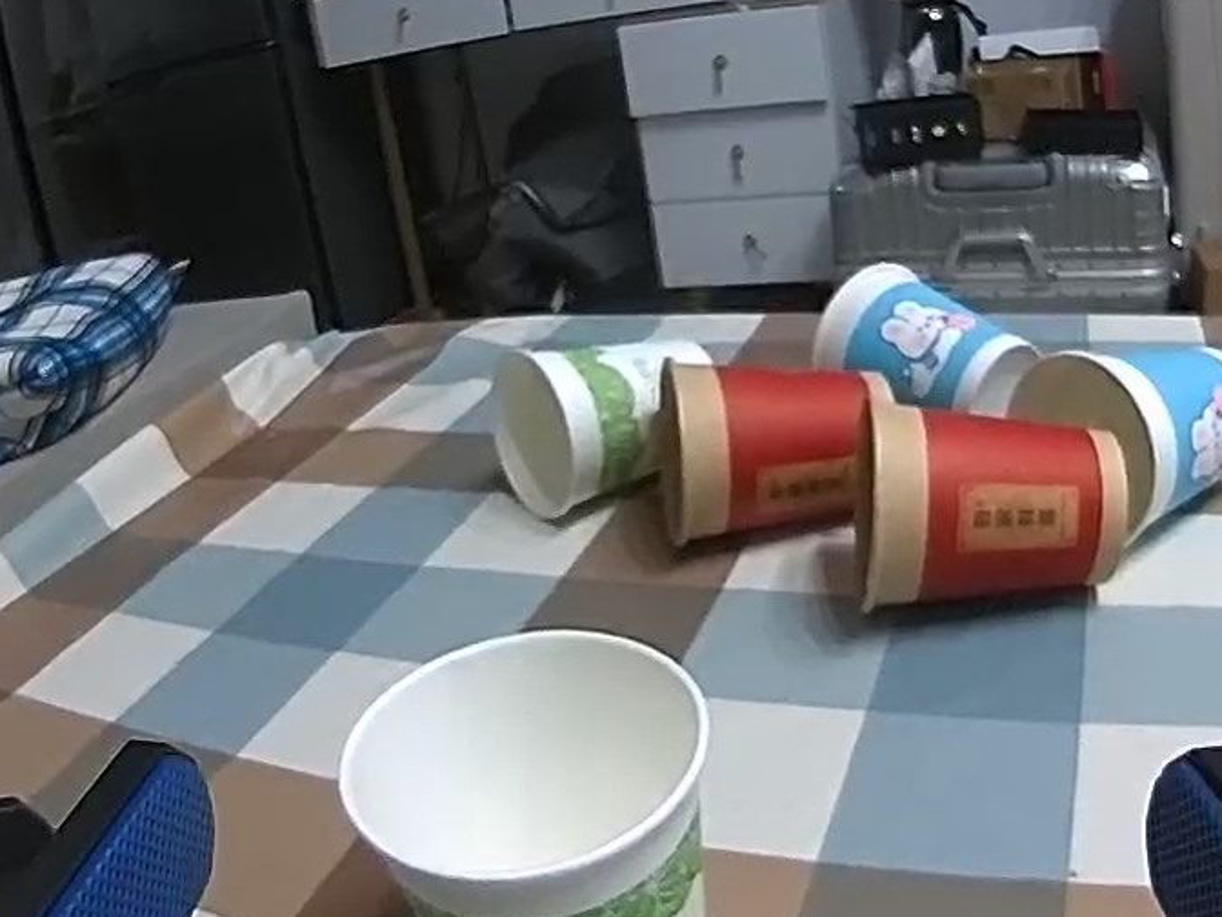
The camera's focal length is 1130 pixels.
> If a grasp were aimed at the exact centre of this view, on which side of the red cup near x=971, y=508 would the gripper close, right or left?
left
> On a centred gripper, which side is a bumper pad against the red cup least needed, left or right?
left
